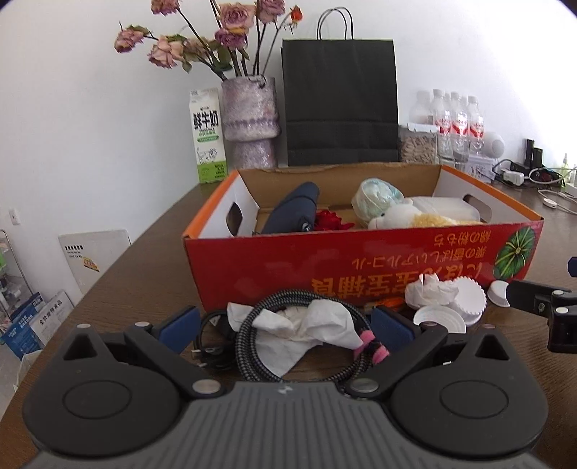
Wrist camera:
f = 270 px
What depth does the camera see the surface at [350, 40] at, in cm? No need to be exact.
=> 47 cm.
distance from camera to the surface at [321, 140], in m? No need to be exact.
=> 0.57 m.
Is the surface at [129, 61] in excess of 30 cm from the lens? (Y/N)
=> Y.
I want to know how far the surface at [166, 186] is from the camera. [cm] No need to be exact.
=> 75 cm.
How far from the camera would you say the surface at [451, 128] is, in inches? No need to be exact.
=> 23 in.
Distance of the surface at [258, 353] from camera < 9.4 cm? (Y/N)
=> N.
